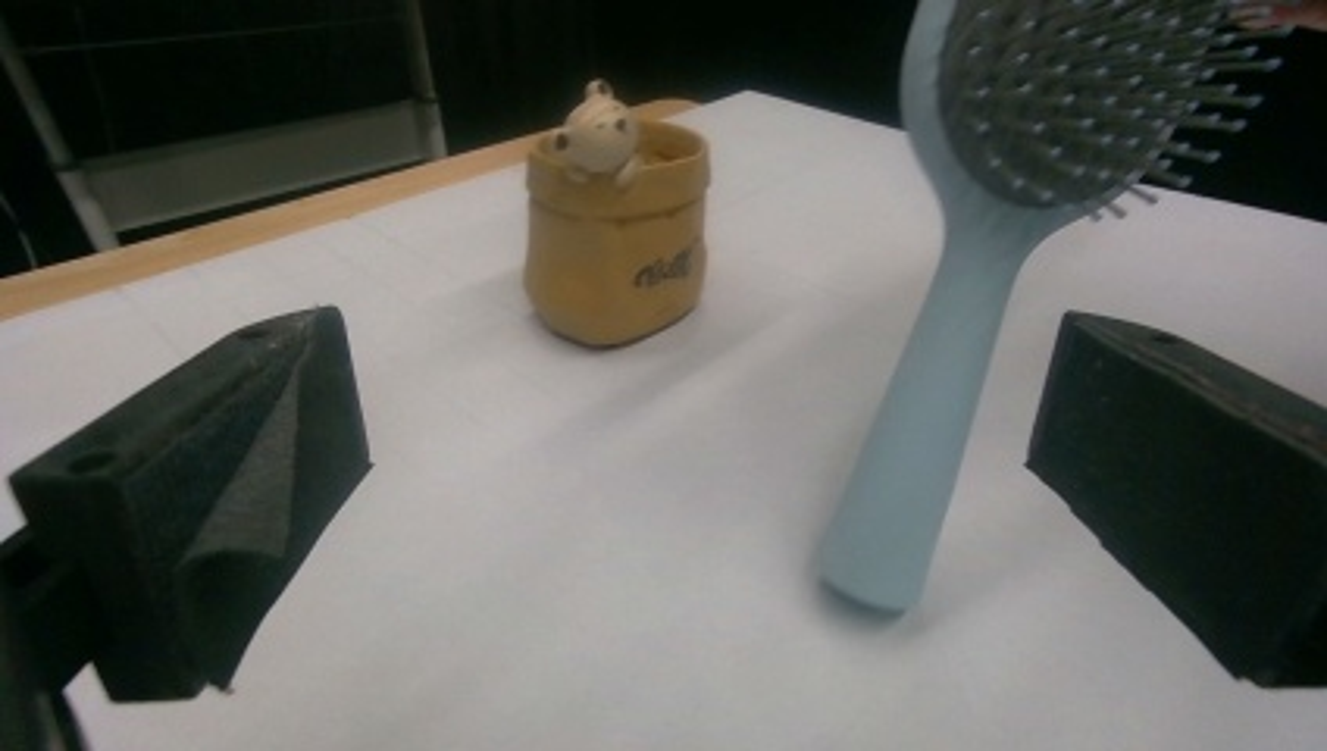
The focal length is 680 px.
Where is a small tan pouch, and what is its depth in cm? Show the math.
Position in the image: (614, 236)
Edges: (613, 346), (620, 102)
Size in the image = sqrt((620 - 613)**2 + (346 - 102)**2) = 244 px
Actual size ~ 9.8 cm
Distance = focal length * actual size / size in the image = 680 * 9.8 / 244 = 27.3 cm
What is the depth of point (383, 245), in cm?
37.8
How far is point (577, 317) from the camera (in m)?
0.287
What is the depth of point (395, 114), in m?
1.700
